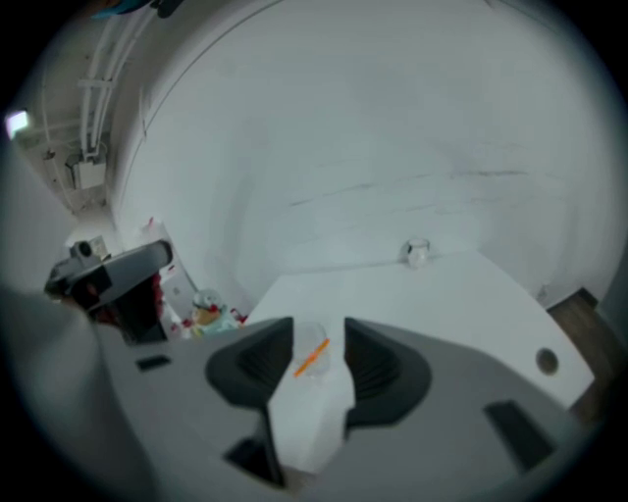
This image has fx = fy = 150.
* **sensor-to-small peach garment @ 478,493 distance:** no small peach garment in view
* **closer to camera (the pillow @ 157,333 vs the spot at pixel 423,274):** not found
